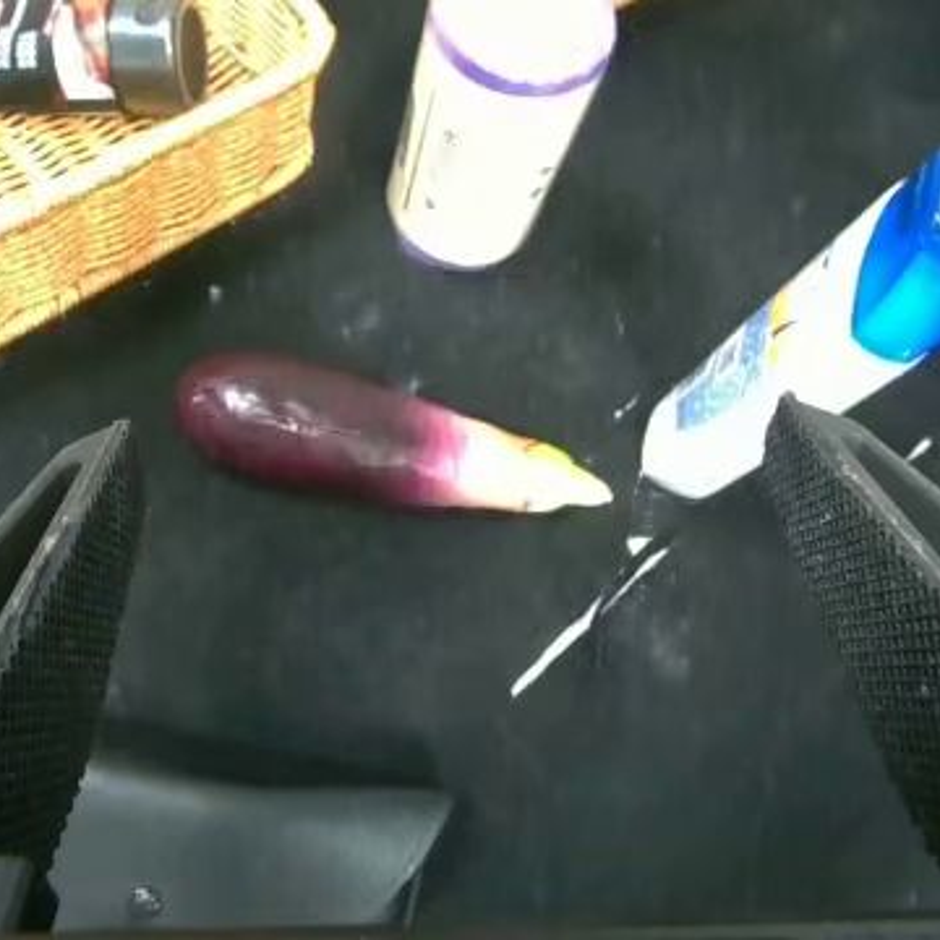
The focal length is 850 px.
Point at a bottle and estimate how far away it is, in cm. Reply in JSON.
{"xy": [515, 53], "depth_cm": 27.5}
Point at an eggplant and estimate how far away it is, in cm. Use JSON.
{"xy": [293, 421], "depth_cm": 29.9}
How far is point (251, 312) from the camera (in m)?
0.35
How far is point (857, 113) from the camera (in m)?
0.45
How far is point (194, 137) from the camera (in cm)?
30.6
